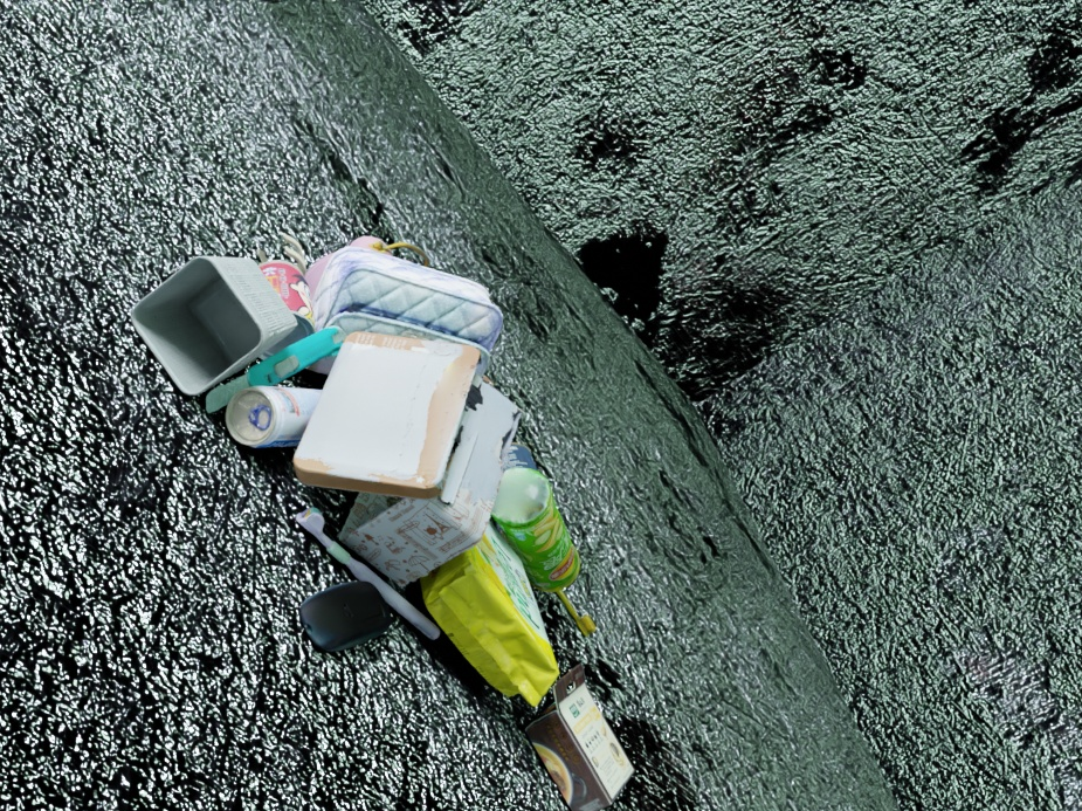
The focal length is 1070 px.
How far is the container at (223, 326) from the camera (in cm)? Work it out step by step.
Opposite edges: (155, 357), (266, 278)
Actual size across the view: about 11.7 cm
Size in pixels = sqrt((266 - 155)^2 + (357 - 278)^2) = 136 px
Depth = focal length * actual size / size in pixels = 1070 * 11.7 / 136 = 92.1 cm
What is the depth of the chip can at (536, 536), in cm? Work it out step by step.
Opposite edges: (508, 468), (557, 591)
Actual size across the view: about 15.2 cm
Size in pixels = sqrt((557 - 508)^2 + (591 - 468)^2) = 132 px
Depth = focal length * actual size / size in pixels = 1070 * 15.2 / 132 = 123.2 cm
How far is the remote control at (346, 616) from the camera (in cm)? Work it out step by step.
Opposite edges: (306, 633), (384, 600)
Actual size across the view: about 7.0 cm
Size in pixels = sqrt((384 - 306)^2 + (633 - 600)^2) = 85 px
Depth = focal length * actual size / size in pixels = 1070 * 7.0 / 85 = 88.1 cm
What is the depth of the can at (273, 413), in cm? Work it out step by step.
Opposite edges: (225, 411), (313, 411)
Actual size across the view: about 8.0 cm
Size in pixels = 313 - 225 = 88 px
Depth = focal length * actual size / size in pixels = 1070 * 8.0 / 88 = 97.3 cm
